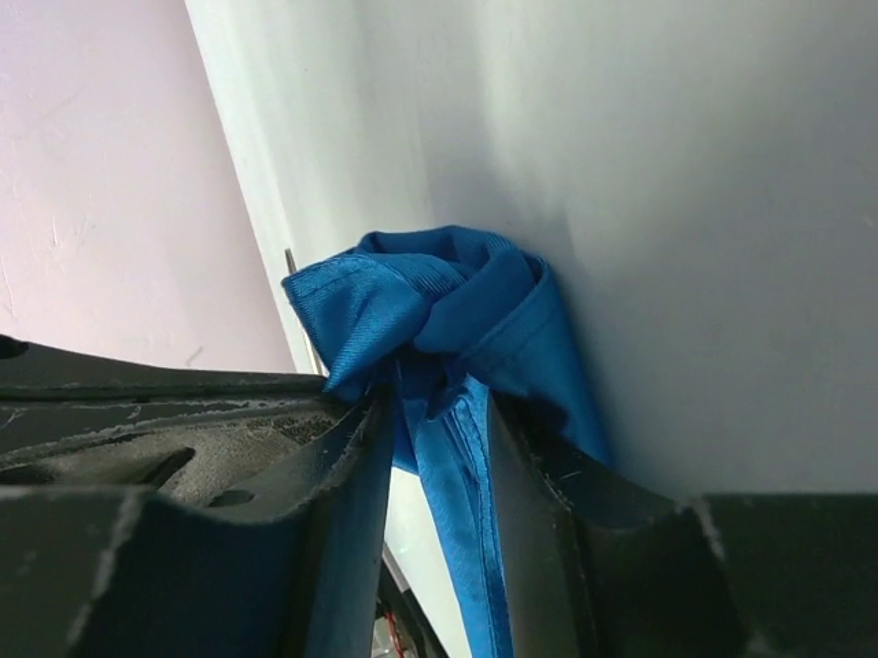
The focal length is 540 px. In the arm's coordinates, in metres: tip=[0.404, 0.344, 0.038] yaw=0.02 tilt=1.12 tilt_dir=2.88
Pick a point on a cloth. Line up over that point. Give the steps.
Cloth: pixel (446, 314)
Where the gripper would land: (440, 393)
Offset right in the picture ≈ 0.018 m
Offset up in the picture ≈ 0.040 m
Picture right, in the arm's axes = (cos(yaw), sin(yaw)) = (cos(0.02), sin(0.02)) = (1.000, 0.020)
Picture up, in the arm's axes = (-sin(yaw), cos(yaw)) = (-0.020, 1.000)
Move = offset right × picture right + offset up × picture up = 0.018 × (1.000, 0.020) + 0.040 × (-0.020, 1.000) = (0.017, 0.040) m
New position = tip + move = (0.404, 0.344) + (0.017, 0.040) = (0.421, 0.384) m
Distance to move = √(0.017² + 0.040²) = 0.043 m
Lined up to begin with (within 0.02 m)? 0.043 ≥ 0.02, so no
